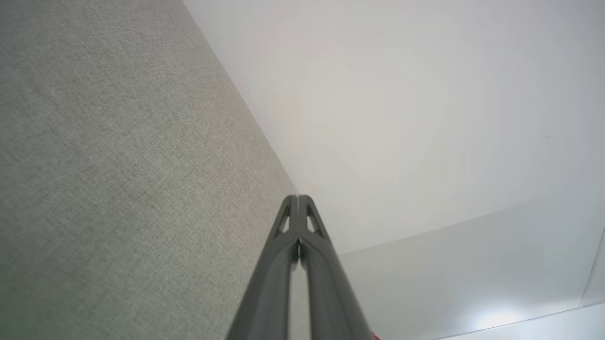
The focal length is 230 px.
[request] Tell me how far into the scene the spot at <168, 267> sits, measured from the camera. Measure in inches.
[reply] 6.8 in
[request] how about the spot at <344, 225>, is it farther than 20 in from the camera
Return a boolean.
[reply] True
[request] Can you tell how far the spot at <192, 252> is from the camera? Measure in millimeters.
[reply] 196 mm
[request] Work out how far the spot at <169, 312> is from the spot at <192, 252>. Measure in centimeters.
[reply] 4.6 cm
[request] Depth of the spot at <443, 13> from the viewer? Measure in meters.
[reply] 0.437 m
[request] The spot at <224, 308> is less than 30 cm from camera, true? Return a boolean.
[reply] True
